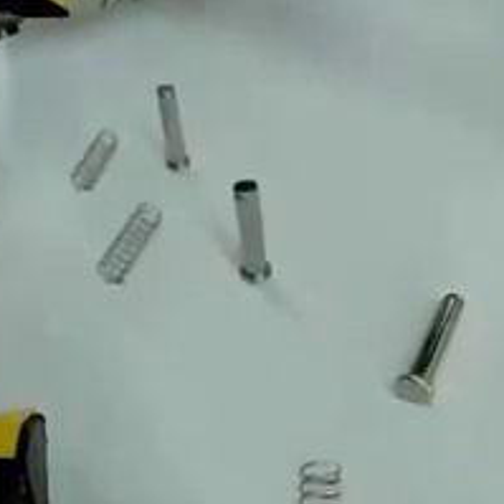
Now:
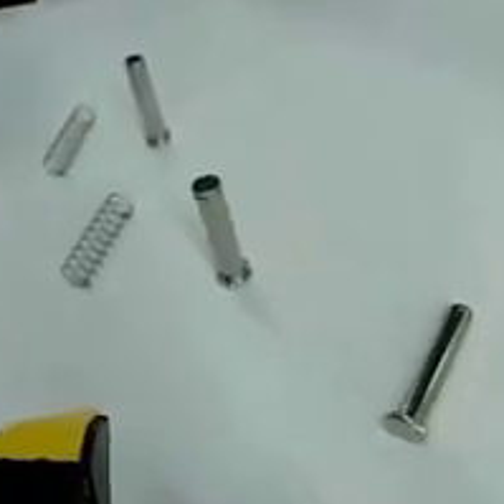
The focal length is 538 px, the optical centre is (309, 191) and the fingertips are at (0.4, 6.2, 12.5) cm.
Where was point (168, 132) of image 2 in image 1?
[188, 158]
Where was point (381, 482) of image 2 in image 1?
[393, 437]
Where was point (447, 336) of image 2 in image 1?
[443, 319]
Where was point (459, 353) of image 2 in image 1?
[454, 332]
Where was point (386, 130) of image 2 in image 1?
[383, 160]
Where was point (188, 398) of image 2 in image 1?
[219, 372]
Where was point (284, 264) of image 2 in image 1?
[302, 261]
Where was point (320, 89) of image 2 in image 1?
[325, 126]
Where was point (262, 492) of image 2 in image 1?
[290, 447]
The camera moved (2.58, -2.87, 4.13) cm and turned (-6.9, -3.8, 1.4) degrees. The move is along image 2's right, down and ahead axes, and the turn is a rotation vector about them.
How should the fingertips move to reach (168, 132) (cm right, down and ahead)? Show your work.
Same point in image 1: (188, 158)
Lens distortion: small
Corrected for the turn = (188, 158) rotated by (6.9, 3.8, -1.4) degrees = (222, 96)
Parallax in x = 222 - 168 = 54 px
Pixels from centre = 222 - 309 = -87 px
Depth = (focal length · move right - pixels from centre · move ahead) / parallax = (538 · 2.58 - (-87) · 4.13) / 54 = (1388.04 - (-359.31)) / 54 = 1747.35 / 54 = 32.4 cm
Right of the camera ≈ -8.7 cm
Down from the camera ≈ -3.6 cm
From the fingertips = (right, down, depth) - fingertips = (-8.7, -3.6, 32.4) - (0.4, 6.2, 12.5) = (-9.1, -9.8, 19.9) cm
Between the fingers? no
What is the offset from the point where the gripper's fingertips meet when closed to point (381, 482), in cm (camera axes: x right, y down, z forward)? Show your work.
Same point in image 1: (393, 437)
Lens distortion: too large to triangulate
Estimated depth ≈ 17.0 cm
Right of the camera ≈ 2.6 cm
Down from the camera ≈ 10.3 cm
From the fingertips = (right, down, depth) - fingertips = (2.6, 10.3, 17.0) - (0.4, 6.2, 12.5) = (2.2, 4.1, 4.5) cm
Between the fingers? no
